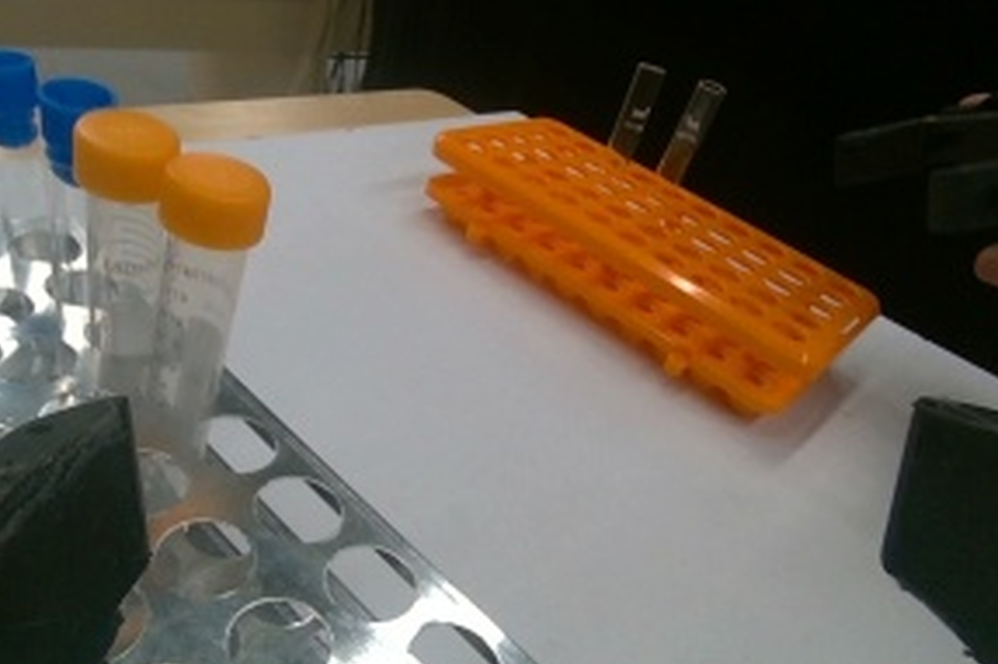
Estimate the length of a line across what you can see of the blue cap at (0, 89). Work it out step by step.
True size ~ 2.1 cm
Opposite edges: (0, 50), (0, 144)
Apparent size = 144 - 50 = 94 px
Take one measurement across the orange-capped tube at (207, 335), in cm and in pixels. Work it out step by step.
True size ~ 6.3 cm
Opposite edges: (202, 447), (217, 156)
Apparent size = sqrt((217 - 202)**2 + (447 - 156)**2) = 291 px
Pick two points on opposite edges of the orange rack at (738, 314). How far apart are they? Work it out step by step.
True size ~ 23.7 cm
Opposite edges: (435, 148), (828, 364)
Apparent size = sqrt((828 - 435)**2 + (364 - 148)**2) = 448 px
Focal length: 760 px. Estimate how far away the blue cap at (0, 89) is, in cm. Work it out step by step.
Distance from the camera = focal length * true size / apparent size = 760 * 2.1 / 94 = 17.0 cm
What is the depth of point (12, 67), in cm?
17.6
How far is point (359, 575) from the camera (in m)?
0.154
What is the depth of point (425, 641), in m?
0.149
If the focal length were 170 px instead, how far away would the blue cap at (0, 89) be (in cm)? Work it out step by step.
Distance from the camera = focal length * true size / apparent size = 170 * 2.1 / 94 = 3.8 cm
